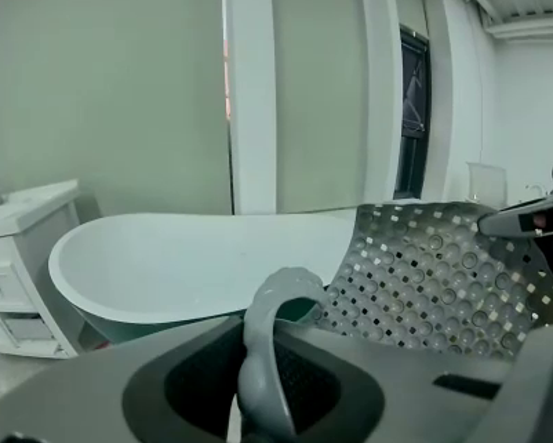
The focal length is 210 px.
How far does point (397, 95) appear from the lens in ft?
4.01

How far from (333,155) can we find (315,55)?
2.205 ft

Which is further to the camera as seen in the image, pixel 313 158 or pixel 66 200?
pixel 313 158

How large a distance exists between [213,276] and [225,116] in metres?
0.89

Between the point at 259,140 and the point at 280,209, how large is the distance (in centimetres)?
51.6

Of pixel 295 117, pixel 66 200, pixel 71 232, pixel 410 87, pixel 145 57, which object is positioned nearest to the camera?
pixel 71 232

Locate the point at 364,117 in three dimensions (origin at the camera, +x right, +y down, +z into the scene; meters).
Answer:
(0.669, -0.757, 1.421)

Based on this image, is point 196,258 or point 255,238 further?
point 255,238

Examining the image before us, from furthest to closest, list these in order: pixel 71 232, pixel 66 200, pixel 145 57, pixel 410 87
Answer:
pixel 410 87 > pixel 145 57 > pixel 66 200 > pixel 71 232

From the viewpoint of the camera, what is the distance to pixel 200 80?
944 mm

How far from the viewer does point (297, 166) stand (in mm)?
1345

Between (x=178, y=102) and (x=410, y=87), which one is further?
(x=410, y=87)

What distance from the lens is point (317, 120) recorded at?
1.29 metres

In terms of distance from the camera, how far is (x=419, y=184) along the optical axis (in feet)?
6.53

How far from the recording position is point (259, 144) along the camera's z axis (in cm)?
104.2

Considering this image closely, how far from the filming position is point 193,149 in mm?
1063

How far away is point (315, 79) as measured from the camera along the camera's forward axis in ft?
3.88

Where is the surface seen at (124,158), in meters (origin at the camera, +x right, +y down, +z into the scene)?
(-0.813, -0.348, 0.923)

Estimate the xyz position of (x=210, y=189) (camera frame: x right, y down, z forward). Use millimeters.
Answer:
(-389, -189, 1179)

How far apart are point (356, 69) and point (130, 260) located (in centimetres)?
181.2

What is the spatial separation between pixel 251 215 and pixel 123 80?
1.02 metres

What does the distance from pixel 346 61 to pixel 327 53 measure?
16.5 centimetres

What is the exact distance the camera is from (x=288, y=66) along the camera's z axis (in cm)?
109.6
